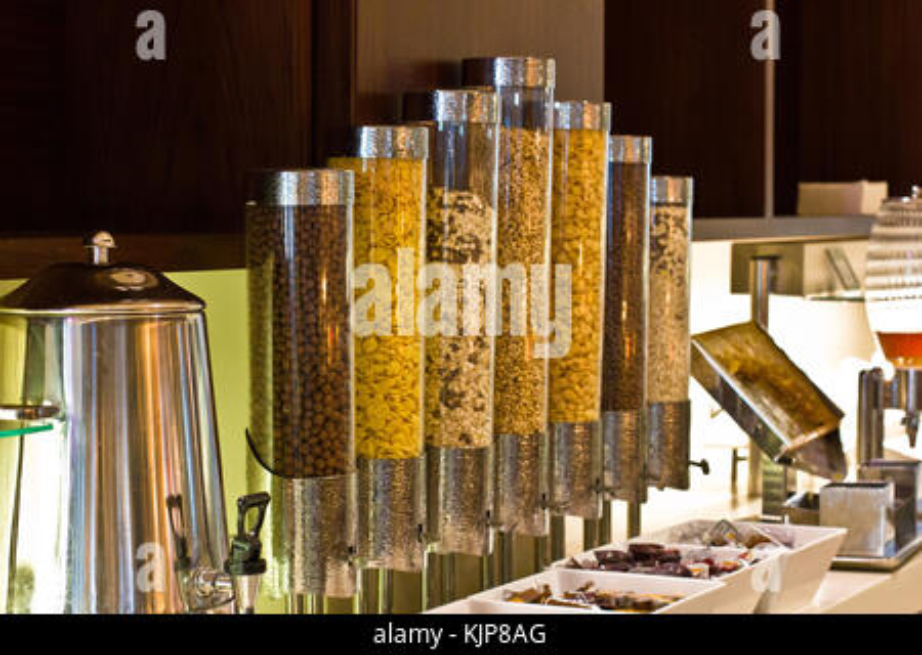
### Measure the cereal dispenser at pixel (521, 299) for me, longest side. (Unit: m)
about 0.66 m

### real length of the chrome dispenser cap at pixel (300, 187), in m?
about 0.12 m

